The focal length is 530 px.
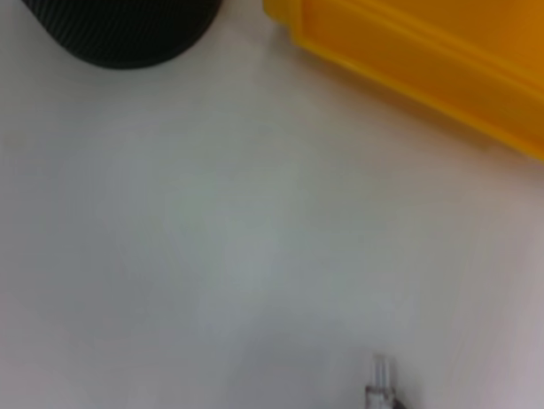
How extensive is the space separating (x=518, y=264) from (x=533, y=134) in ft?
0.17

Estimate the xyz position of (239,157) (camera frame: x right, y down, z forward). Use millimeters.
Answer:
(-13, -19, 217)

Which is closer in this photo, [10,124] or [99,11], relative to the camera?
[99,11]

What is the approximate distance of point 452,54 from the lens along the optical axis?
16.9 centimetres

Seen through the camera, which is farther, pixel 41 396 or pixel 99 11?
pixel 41 396

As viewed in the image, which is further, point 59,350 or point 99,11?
point 59,350

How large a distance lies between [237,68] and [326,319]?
108mm

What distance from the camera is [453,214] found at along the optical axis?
8.37 inches

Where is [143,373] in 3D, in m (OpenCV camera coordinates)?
(-0.048, 0.063, 0.203)

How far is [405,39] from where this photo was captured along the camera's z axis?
6.82 inches

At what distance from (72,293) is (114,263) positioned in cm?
1.9

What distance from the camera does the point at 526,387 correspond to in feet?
0.66

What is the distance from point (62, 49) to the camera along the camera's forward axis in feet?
0.74

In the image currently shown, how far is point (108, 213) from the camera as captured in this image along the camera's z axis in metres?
0.21

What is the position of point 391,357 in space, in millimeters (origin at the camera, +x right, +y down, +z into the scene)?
(45, 58, 203)

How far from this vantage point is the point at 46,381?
202 mm

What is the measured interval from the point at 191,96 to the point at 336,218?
77mm

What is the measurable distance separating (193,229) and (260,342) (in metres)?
0.05

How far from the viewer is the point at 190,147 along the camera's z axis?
0.714 feet

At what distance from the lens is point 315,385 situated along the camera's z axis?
202 mm

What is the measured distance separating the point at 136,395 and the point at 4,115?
12.2 centimetres
